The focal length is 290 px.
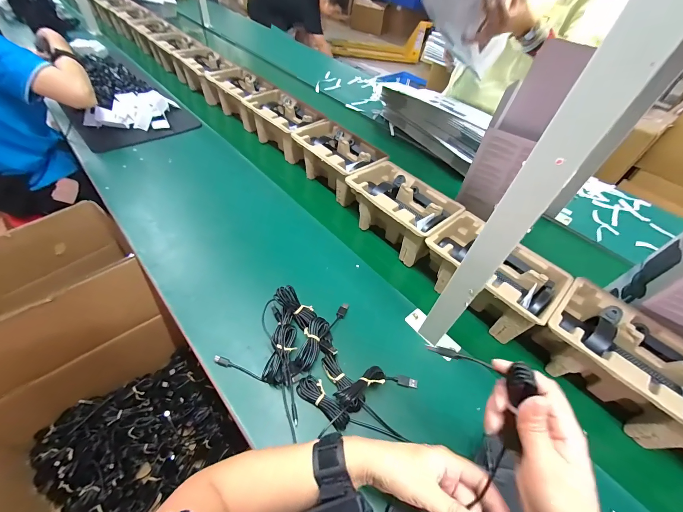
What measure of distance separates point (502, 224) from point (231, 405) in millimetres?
420

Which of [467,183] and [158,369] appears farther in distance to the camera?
[158,369]

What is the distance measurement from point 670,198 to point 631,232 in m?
1.03

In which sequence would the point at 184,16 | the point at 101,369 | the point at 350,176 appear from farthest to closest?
the point at 184,16 > the point at 101,369 > the point at 350,176

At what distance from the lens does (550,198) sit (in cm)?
26.8

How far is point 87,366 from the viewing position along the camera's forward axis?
67.9 centimetres

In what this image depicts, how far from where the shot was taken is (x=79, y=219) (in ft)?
2.74

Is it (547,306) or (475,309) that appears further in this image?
(475,309)

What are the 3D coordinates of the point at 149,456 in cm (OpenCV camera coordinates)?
(-48.0, 50.0, 73.0)

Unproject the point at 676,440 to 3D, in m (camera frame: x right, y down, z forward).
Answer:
(0.444, 0.245, 0.388)

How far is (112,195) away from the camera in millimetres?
656

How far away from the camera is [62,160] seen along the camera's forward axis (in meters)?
0.86

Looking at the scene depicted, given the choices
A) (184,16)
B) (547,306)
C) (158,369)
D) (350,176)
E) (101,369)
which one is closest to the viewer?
(547,306)

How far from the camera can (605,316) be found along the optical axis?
483 mm

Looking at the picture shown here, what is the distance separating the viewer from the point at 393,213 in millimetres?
576

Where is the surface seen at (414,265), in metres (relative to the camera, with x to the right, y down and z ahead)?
(0.157, 0.020, 0.629)

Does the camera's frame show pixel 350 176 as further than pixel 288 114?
No

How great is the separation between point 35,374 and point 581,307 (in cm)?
111.4

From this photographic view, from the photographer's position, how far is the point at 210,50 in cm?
102.3

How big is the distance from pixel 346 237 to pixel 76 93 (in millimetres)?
718

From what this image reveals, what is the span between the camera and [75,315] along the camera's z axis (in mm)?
627

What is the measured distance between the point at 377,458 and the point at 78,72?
40.10 inches

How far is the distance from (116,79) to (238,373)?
3.630 feet
